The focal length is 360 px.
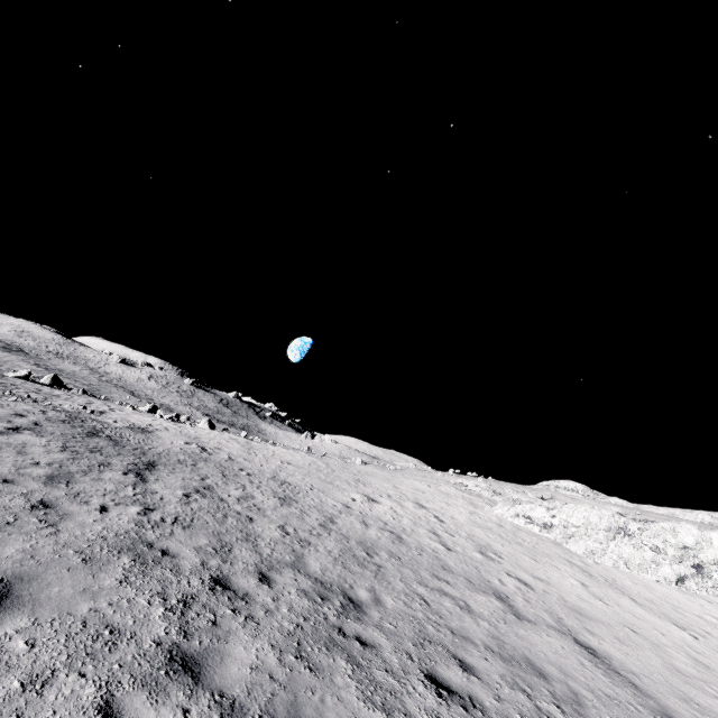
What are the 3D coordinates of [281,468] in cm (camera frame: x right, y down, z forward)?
(-468, 657, 2155)

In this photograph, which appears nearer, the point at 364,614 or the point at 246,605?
the point at 246,605

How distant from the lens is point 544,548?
669 inches

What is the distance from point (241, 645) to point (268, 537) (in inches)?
189

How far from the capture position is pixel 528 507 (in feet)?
66.4

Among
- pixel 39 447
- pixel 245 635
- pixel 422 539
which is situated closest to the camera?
pixel 245 635

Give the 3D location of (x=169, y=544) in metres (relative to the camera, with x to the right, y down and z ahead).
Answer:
(-3.96, 3.89, 7.52)

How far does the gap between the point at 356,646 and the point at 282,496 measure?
946 cm

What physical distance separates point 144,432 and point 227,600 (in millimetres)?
17858

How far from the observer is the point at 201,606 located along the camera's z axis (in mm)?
5793

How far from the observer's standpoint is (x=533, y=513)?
19.8 metres

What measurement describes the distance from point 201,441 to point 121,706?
21769 millimetres

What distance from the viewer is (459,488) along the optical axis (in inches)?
1026

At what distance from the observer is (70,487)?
344 inches

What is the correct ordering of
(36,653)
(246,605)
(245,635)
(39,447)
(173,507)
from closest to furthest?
(36,653) < (245,635) < (246,605) < (173,507) < (39,447)

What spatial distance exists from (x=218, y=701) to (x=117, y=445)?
1372 cm

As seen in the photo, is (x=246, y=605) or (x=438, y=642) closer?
(x=246, y=605)

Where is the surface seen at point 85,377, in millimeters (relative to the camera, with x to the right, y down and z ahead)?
(-52267, 3542, 68688)

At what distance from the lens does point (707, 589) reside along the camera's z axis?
14.6 metres

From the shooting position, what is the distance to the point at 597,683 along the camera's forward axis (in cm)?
751

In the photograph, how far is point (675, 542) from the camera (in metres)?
15.3

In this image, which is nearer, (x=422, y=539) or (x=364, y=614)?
(x=364, y=614)

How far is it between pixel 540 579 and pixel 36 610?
14518 mm
